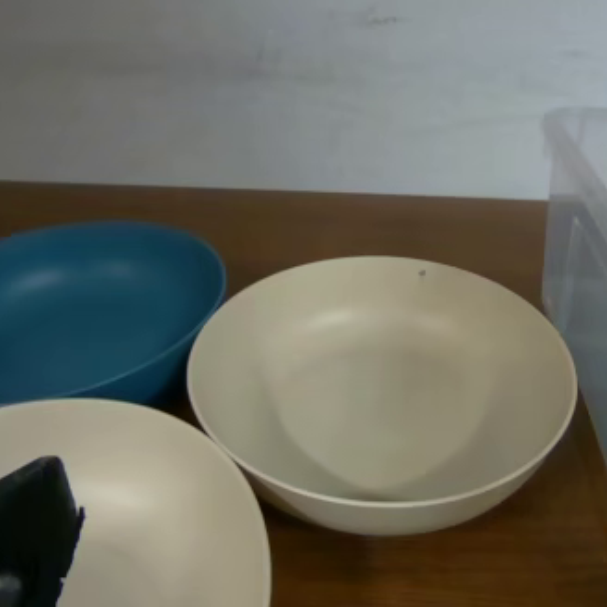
teleop check: sideways distance from claw to the white bowl located at (380, 376)?
Answer: 0.7 cm to the right
Give the lateral move that would center the gripper on the blue plate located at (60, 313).
Options: 22.0 cm to the right | 22.0 cm to the left
Answer: 22.0 cm to the left
What's the depth to the white bowl located at (380, 376)?
Options: 37.1 cm | 19.2 cm
Answer: 37.1 cm
